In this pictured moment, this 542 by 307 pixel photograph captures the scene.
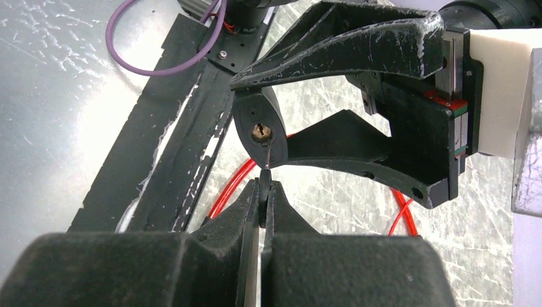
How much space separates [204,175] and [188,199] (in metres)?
0.039

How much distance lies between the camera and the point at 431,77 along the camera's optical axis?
13.9 centimetres

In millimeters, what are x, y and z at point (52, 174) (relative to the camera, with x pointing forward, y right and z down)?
(308, -251, 25)

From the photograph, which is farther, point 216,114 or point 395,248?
point 216,114

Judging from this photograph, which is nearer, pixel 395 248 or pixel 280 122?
pixel 395 248

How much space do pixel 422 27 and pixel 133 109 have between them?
350 mm

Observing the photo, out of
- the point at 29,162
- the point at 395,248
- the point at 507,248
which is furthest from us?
the point at 507,248

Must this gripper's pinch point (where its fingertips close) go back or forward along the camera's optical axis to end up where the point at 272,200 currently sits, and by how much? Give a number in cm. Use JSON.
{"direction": "back", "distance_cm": 3.9}

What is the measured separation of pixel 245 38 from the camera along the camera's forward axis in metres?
0.439

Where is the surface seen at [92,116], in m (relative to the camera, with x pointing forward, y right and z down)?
(0.336, -0.224, -0.044)

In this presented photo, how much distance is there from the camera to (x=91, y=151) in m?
0.328

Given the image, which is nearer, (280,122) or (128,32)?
(280,122)

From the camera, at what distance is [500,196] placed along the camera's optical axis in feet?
2.136

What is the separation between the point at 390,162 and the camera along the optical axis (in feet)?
0.535

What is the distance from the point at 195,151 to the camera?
38.1 centimetres

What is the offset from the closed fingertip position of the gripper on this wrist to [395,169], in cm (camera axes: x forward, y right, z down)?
(0.8, 7.3, -0.9)

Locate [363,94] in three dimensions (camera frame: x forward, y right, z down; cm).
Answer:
(20.7, 6.6, -4.3)

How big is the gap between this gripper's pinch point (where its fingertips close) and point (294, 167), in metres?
0.294

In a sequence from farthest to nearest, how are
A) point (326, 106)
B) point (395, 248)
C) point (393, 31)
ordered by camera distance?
point (326, 106)
point (393, 31)
point (395, 248)

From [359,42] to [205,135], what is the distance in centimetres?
30.5

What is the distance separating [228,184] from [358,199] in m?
0.232

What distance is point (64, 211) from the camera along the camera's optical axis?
306mm

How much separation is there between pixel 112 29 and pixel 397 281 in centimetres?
44.1

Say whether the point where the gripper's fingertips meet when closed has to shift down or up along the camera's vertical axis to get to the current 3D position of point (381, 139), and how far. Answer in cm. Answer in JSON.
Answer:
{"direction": "up", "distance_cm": 2.7}

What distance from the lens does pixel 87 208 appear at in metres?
0.315

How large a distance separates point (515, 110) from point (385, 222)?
1.390 ft

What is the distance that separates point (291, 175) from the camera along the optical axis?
0.435 m
